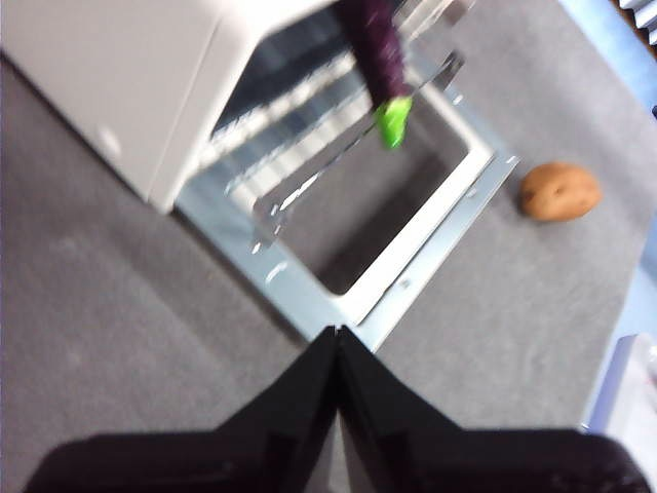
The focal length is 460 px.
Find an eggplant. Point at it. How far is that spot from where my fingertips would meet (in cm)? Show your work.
Where the fingertips would meet: at (340, 359), depth ≈ 12.3 cm
Eggplant: at (374, 49), depth ≈ 31.9 cm
Ahead = object depth − fingertip depth = 31.9 − 12.3 = 19.6 cm
Right of the fingertips ≈ 2.5 cm
Down from the fingertips ≈ -16.4 cm
Straight-line distance = √(ahead² + right² + down²) = √(19.6² + 2.5² + (-16.4)²) = 25.7 cm
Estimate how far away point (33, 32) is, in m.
0.241
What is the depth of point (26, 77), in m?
0.309
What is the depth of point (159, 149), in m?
0.238
